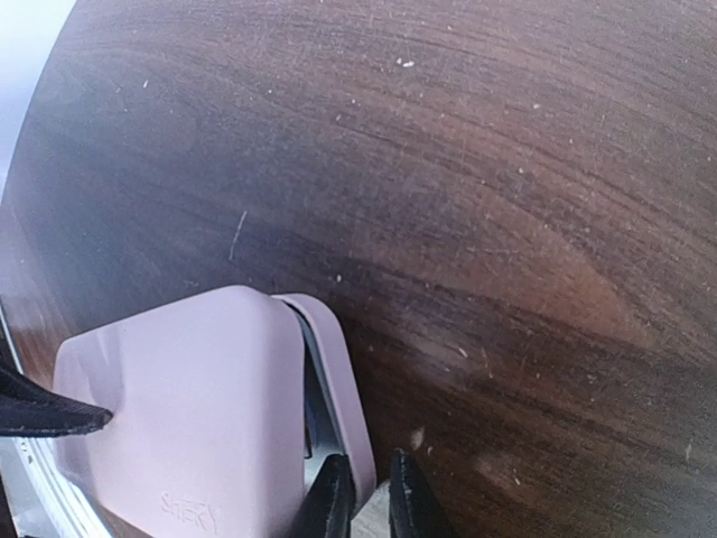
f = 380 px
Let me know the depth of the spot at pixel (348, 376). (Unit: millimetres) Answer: 98 millimetres
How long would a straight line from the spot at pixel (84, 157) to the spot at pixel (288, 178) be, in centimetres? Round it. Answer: 19 centimetres
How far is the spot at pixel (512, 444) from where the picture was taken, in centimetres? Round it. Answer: 9 centimetres
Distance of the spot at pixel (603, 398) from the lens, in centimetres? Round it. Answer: 8 centimetres
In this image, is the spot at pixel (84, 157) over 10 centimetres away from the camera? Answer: yep
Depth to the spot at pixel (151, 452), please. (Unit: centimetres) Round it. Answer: 8 centimetres
